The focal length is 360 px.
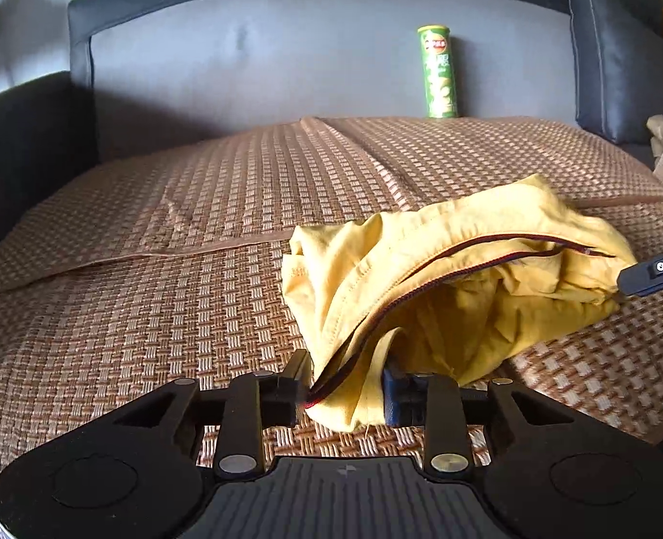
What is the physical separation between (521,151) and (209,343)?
1.718 ft

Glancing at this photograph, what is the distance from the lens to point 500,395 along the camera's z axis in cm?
8.1

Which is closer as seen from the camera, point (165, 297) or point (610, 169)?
point (165, 297)

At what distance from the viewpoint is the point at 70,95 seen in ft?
1.919

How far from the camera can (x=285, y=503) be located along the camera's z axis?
49 millimetres

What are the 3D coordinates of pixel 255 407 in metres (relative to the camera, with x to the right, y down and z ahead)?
(-0.019, 0.033, 0.081)

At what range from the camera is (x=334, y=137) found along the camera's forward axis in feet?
1.781

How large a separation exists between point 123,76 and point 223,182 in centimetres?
49.1

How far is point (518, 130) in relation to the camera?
1.877 feet

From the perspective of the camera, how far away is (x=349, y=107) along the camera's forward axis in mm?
723

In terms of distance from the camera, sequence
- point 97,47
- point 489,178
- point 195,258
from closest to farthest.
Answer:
point 195,258, point 489,178, point 97,47

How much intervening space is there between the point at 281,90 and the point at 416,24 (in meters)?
0.345

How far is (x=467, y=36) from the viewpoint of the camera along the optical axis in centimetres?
67.0

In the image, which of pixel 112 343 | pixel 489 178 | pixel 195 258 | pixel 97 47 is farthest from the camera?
pixel 97 47

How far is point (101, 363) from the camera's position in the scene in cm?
21.8

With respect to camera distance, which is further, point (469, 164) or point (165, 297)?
point (469, 164)

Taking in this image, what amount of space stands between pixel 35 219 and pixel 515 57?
1062 mm

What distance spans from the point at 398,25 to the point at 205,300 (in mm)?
726

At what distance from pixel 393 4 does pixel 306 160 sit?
1.644ft

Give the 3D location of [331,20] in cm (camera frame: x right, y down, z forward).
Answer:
(-0.4, -53.1, 62.8)

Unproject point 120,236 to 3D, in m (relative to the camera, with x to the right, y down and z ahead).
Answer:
(-0.228, -0.035, 0.338)

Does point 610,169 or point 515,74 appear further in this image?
point 515,74

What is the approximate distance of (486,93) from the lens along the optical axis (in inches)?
29.16
